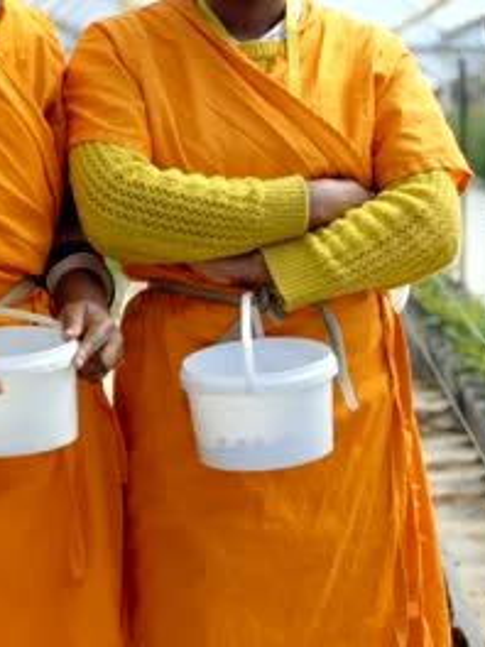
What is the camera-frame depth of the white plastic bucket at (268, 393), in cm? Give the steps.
Edges: (249, 292), (249, 472)
Actual size across the view: about 22.4 cm
Apparent size = 472 - 292 = 180 px
Focal length: about 1870 px
Depth = focal length * actual size / apparent size = 1870 * 22.4 / 180 = 232.7 cm
